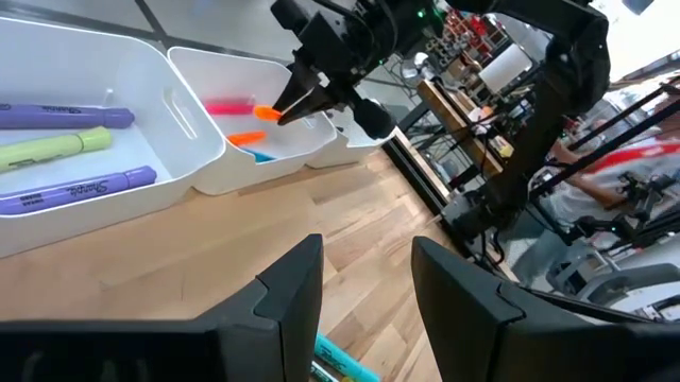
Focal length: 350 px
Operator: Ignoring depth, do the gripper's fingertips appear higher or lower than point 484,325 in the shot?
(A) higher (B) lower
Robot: A
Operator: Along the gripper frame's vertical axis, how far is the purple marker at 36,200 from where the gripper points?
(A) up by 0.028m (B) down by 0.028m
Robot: B
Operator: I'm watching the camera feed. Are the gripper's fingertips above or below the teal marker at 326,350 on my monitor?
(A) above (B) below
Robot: A
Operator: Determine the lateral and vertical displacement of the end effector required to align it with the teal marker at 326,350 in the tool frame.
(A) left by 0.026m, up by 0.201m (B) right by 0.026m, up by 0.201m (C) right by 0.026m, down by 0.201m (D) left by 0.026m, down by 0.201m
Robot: D
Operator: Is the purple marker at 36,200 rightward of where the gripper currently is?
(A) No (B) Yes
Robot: A
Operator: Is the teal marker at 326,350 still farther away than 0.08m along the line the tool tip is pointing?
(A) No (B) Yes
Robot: B
